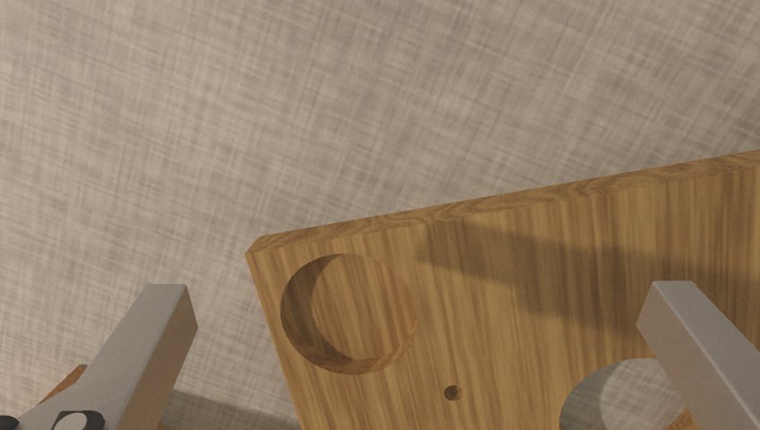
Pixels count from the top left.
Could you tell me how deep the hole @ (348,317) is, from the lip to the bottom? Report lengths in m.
0.009 m
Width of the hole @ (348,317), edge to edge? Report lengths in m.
0.049 m
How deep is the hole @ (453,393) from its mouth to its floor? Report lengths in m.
0.004 m
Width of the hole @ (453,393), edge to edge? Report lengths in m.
0.007 m
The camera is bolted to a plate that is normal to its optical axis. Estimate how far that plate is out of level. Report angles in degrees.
20°
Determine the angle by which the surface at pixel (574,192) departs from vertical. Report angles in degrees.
0°
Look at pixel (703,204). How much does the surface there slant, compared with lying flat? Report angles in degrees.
0°
